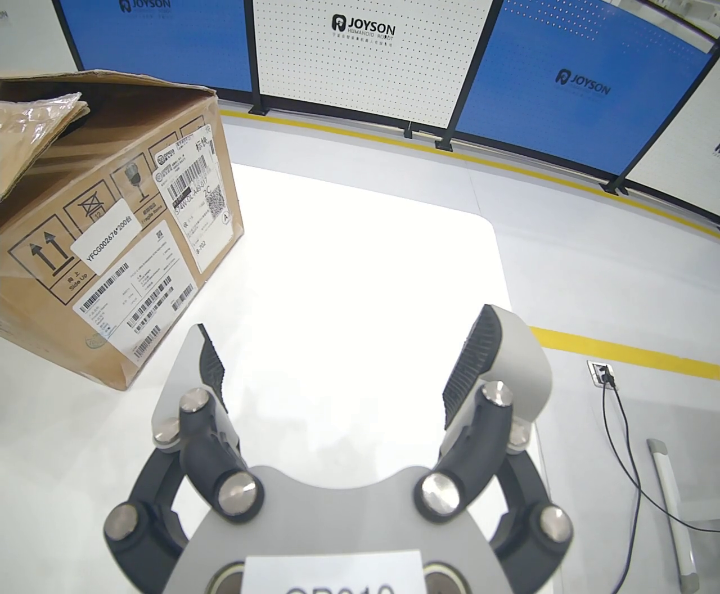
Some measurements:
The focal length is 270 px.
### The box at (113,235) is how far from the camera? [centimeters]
~19 cm

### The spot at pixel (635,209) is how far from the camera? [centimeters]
~199 cm

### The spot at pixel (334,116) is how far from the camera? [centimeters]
~210 cm

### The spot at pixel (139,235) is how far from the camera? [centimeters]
~21 cm

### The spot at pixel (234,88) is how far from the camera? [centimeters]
~201 cm

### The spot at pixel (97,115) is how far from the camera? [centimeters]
~21 cm

